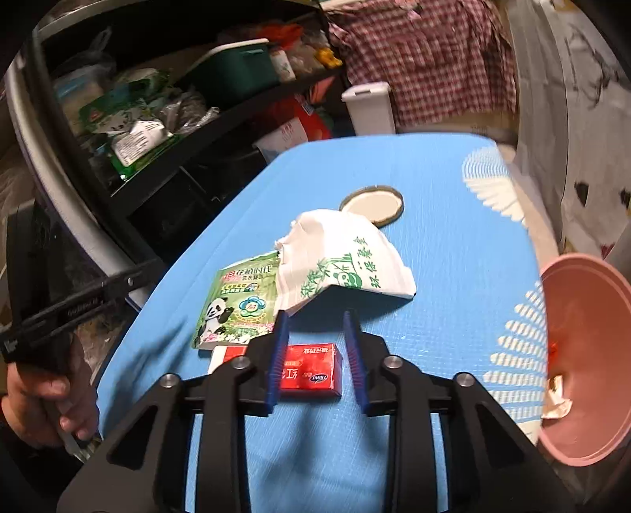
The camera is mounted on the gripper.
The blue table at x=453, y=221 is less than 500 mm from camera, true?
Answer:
Yes.
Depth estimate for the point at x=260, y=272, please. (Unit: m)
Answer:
Roughly 0.259 m.
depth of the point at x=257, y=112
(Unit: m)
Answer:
Roughly 0.482 m.
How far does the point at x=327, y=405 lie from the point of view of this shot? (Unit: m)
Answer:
Roughly 0.150 m.
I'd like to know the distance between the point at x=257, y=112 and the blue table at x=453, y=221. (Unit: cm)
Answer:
Roughly 48.6 cm.
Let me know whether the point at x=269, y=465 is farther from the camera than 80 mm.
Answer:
Yes.
